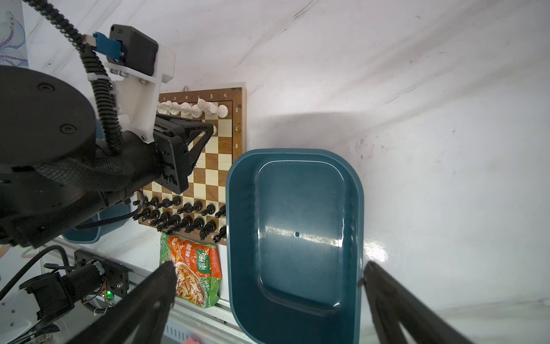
Question: Pixel 62,91 and the dark teal tray @ 297,208: which one is nearer to the camera?
Answer: Pixel 62,91.

Question: What's the distance from my viewpoint to pixel 324,284? No need to be exact.
Answer: About 0.28 metres.

Question: Estimate the distance from the camera to pixel 457,252. No need to be exact.
Answer: About 0.22 metres.

Question: Compare the depth of pixel 308,35 and pixel 358,324; which is closer to the camera?
Answer: Pixel 358,324.

Question: I'd like to know the distance between pixel 457,252 and the dark teal tray @ 297,208. No need to be exact.
Answer: About 0.19 metres.

